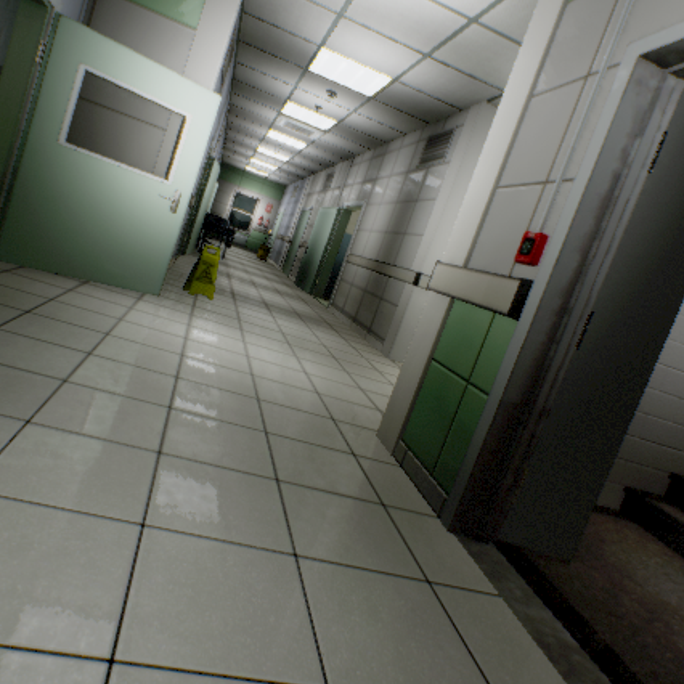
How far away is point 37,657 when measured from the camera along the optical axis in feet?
3.45

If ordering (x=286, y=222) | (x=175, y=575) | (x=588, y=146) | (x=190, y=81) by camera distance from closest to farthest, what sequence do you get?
(x=175, y=575), (x=588, y=146), (x=190, y=81), (x=286, y=222)

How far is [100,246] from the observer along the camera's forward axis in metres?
4.51

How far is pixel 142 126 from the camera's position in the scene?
4.81 metres

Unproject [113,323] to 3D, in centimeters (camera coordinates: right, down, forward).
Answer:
(-165, -14, 360)

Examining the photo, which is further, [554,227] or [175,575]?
[554,227]

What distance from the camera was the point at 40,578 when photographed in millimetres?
1239

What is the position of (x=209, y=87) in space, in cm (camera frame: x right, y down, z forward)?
(-131, -251, 485)

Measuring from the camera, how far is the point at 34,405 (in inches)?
80.2

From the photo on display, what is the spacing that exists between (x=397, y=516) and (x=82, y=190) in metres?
3.79

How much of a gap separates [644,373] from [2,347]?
9.89 ft

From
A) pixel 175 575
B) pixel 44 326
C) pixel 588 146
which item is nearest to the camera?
pixel 175 575

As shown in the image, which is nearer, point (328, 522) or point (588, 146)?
point (328, 522)

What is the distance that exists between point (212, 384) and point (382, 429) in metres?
1.08

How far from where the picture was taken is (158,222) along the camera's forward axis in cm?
476

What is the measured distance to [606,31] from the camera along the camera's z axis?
2290mm

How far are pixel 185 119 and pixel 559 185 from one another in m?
3.62

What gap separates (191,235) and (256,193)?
13.0m

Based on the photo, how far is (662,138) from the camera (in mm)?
2125

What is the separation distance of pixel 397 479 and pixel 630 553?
4.37ft

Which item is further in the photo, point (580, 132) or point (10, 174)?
point (10, 174)

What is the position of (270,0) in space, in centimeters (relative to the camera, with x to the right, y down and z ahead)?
(-76, -360, 517)

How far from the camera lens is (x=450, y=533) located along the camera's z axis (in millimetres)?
2323
